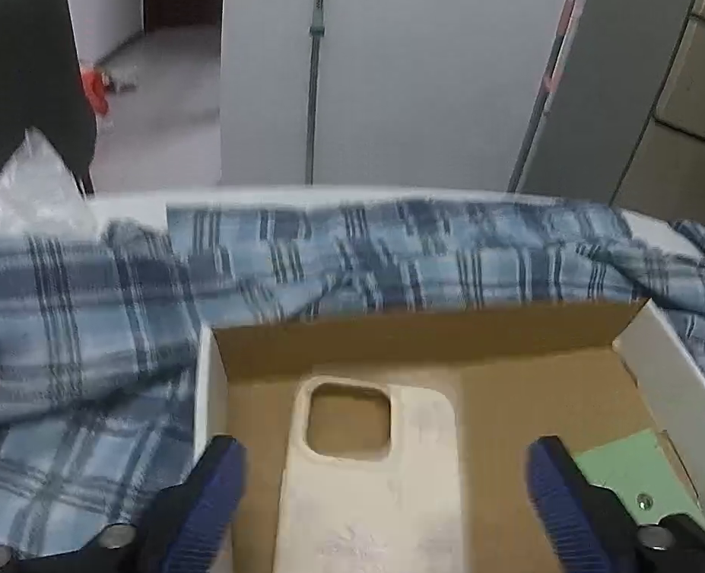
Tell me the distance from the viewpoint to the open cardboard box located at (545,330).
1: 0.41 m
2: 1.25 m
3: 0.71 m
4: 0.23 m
4
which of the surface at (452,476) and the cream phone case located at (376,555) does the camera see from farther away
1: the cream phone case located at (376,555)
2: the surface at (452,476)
2
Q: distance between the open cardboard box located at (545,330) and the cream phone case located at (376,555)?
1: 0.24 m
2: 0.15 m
2
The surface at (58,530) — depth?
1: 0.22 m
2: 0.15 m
2
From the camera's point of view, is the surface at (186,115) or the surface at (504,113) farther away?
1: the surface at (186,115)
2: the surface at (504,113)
1
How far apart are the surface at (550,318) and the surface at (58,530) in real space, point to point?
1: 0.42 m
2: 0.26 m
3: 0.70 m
2
